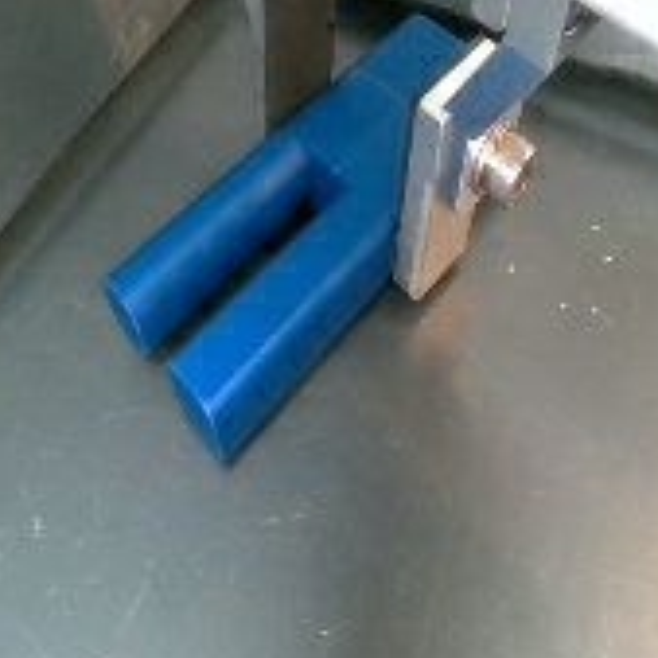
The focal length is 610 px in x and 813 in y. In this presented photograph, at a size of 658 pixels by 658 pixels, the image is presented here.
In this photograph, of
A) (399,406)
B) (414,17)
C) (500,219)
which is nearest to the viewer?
(399,406)

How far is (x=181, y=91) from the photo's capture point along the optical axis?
0.583ft

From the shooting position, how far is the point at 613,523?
0.119m

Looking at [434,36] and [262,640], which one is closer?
[262,640]

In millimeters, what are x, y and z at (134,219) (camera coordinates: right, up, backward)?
(-50, 21, -155)

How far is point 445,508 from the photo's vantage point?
0.396 ft

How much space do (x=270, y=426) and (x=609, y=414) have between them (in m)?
0.071

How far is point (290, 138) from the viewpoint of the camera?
154 millimetres

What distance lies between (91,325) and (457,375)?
3.30 inches

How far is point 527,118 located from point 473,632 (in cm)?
10.9

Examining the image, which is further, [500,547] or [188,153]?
[188,153]

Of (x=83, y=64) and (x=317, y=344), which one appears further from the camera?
(x=83, y=64)

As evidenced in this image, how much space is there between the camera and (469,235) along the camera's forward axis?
0.500ft

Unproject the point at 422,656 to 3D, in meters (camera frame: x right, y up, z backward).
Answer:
(0.016, -0.043, -0.109)

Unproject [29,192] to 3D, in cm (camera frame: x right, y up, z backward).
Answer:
(-7.5, 2.5, -14.9)

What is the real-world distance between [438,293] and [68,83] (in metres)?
0.103

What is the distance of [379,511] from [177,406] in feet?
0.151

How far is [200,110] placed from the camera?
17.4 cm

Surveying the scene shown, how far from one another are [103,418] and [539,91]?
136 mm

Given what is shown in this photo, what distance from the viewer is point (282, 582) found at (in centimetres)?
11.4

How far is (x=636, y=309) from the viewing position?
14.2cm

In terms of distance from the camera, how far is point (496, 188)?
0.396 ft

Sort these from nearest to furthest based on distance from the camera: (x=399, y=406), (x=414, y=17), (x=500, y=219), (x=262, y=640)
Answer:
(x=262, y=640) → (x=399, y=406) → (x=500, y=219) → (x=414, y=17)
